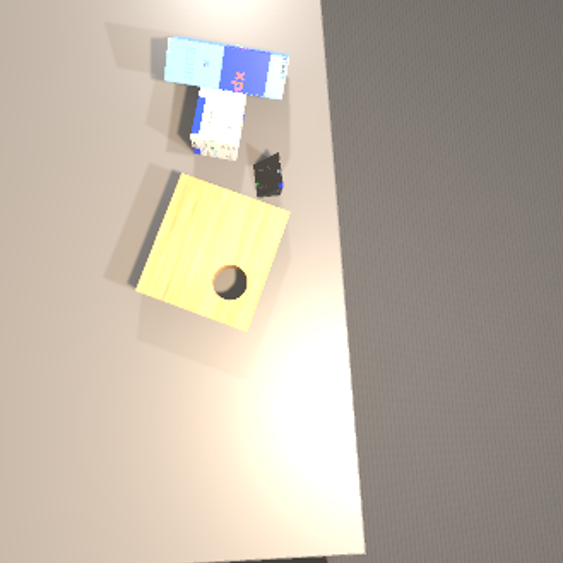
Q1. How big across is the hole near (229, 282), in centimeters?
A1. 4.0

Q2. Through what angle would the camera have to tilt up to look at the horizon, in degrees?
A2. 84

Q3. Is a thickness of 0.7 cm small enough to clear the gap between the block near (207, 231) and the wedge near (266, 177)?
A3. yes

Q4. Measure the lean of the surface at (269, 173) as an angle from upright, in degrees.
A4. 33

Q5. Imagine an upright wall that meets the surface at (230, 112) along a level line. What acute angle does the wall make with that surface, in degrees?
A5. 90

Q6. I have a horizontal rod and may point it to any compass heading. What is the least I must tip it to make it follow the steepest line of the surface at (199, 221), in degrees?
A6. 0

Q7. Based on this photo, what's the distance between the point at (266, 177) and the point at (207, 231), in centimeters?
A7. 10.3

